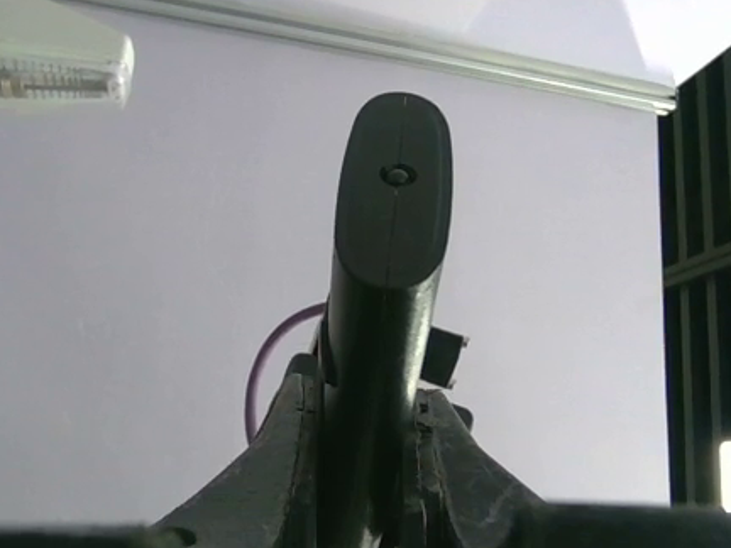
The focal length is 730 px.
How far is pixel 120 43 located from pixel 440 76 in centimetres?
64.0

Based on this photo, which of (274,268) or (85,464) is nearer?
(85,464)

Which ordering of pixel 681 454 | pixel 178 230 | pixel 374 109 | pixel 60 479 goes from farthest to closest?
1. pixel 681 454
2. pixel 178 230
3. pixel 60 479
4. pixel 374 109

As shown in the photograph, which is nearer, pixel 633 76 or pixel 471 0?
pixel 471 0

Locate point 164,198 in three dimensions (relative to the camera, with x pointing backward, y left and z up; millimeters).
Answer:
(-911, 246, 92)

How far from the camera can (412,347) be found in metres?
0.10

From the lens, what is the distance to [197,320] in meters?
0.89

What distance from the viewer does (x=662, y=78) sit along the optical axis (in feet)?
3.54

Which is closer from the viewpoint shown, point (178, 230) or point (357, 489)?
point (357, 489)

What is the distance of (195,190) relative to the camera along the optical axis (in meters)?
0.92

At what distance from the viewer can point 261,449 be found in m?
0.10

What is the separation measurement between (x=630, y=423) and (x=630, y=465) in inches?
2.28

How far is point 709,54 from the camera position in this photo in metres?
1.02

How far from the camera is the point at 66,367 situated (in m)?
0.84

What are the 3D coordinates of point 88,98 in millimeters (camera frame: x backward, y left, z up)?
(-489, 182, 115)

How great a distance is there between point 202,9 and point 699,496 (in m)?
2.41

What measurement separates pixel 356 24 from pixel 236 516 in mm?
989

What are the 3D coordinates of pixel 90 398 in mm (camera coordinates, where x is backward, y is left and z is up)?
(-836, 314, -143)

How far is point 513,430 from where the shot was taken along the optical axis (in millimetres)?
954

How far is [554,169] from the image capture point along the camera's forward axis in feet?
3.48

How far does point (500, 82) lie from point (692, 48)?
0.27m

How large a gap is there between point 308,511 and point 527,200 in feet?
3.25

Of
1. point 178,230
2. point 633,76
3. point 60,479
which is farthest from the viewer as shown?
point 633,76
